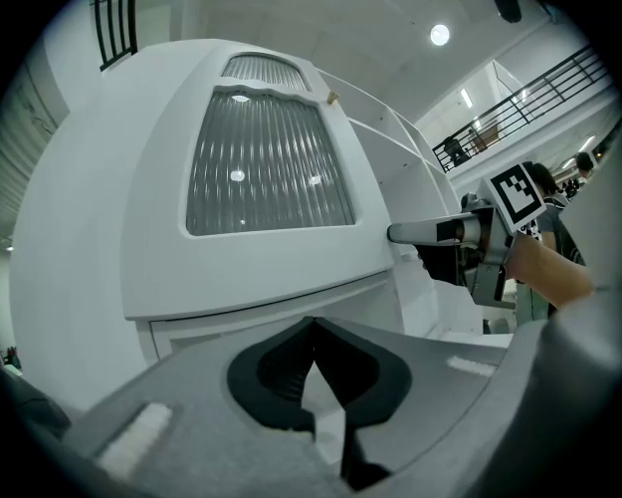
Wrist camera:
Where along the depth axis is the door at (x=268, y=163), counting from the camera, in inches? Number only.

5.8

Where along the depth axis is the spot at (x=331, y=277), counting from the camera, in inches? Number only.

5.4

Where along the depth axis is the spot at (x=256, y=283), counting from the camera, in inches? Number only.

4.4

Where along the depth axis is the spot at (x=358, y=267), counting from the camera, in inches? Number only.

6.0

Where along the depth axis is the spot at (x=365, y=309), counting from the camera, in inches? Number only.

9.5

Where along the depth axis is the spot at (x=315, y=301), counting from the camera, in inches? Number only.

5.5

